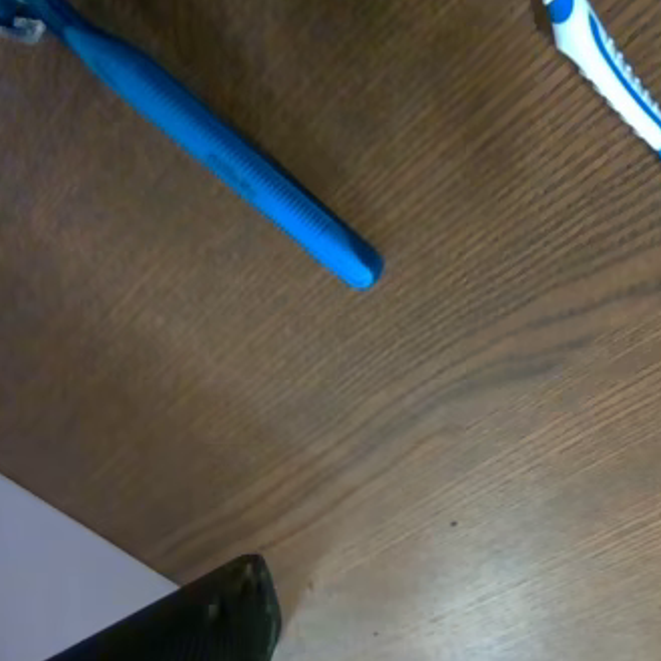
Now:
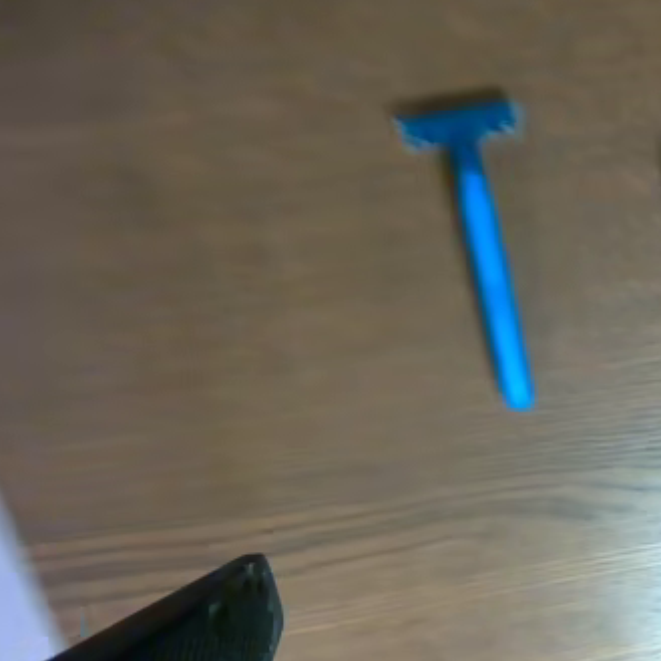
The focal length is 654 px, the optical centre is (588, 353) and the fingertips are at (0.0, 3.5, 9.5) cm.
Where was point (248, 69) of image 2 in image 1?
out of view
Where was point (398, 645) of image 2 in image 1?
[452, 549]
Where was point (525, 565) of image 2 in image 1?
[515, 442]
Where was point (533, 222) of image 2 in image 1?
[227, 38]
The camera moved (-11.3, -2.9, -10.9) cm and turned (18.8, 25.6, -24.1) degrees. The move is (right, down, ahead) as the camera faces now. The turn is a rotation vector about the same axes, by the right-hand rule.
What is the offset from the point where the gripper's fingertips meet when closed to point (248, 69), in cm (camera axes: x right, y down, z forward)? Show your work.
In image 1: out of view, so can't triangulate
Depth by eye ≈ 22.9 cm
Right of the camera ≈ -12.1 cm
Down from the camera ≈ -10.1 cm
Offset = (right, down, depth) − fingertips = (-12.1, -10.1, 22.9) − (0.0, 3.5, 9.5) = (-12.1, -13.6, 13.4) cm
Is that point where the fingertips would close? no
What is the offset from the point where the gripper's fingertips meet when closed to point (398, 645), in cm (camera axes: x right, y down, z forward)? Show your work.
In image 1: (452, 549)
Lens distortion: small
With the camera's turn undone = (452, 549) rotated by (-18.8, -25.6, 24.1) degrees = (-145, 723)
Disparity in x = -145 − 398 = -543 px
Pixels from centre = -145 − 588 = -733 px
Depth = (focal length × move right − pixels from centre × move ahead) ÷ disparity = (654 × (-11.3) − (-733) × (-10.9)) ÷ (-543) = (-7390.2 − 7989.7) ÷ (-543) = -15379.9 ÷ (-543) = 28.3 cm
Right of the camera = (x − centre x) × depth ÷ focal length = (398 − 588) × 28.3 ÷ 654 = -8.2 cm
Down from the camera = (y − centre y) × depth ÷ focal length = (645 − 353) × 28.3 ÷ 654 = 12.6 cm
Offset = (right, down, depth) − fingertips = (-8.2, 12.6, 28.3) − (0.0, 3.5, 9.5) = (-8.2, 9.1, 18.8) cm
Is that point where the fingertips would close? no
